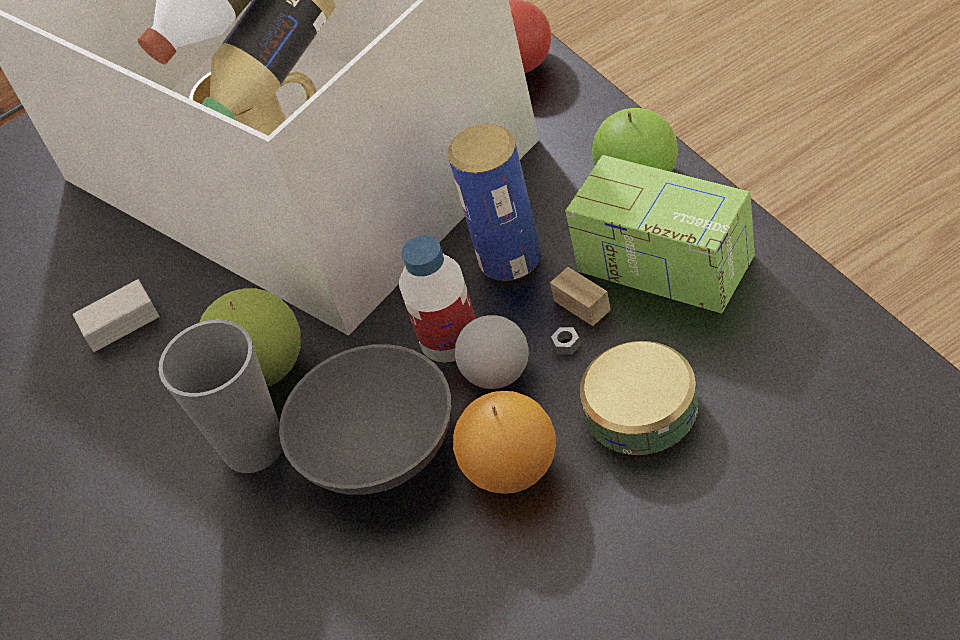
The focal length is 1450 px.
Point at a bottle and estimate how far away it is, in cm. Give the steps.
Pixel: (434, 297)
Endpoints: (407, 308), (466, 288)
Size in the image = √((466 − 407)² + (308 − 288)²) = 62 px
Actual size ≈ 4.7 cm
Depth = focal length × actual size ÷ size in the image = 1450 × 4.7 ÷ 62 = 109.9 cm
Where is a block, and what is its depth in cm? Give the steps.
Pixel: (115, 315)
Endpoints: (82, 333), (148, 298)
Size in the image = √((148 − 82)² + (333 − 298)²) = 75 px
Actual size ≈ 6.2 cm
Depth = focal length × actual size ÷ size in the image = 1450 × 6.2 ÷ 75 = 119.9 cm
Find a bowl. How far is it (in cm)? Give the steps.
Pixel: (366, 419)
Endpoints: (280, 419), (449, 419)
Size in the image = 449 − 280 = 169 px
Actual size ≈ 12.8 cm
Depth = focal length × actual size ÷ size in the image = 1450 × 12.8 ÷ 169 = 109.8 cm
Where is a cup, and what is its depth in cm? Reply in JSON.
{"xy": [230, 406], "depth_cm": 104.4}
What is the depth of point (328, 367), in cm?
111.9
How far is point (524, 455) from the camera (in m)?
1.014
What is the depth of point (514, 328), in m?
1.099
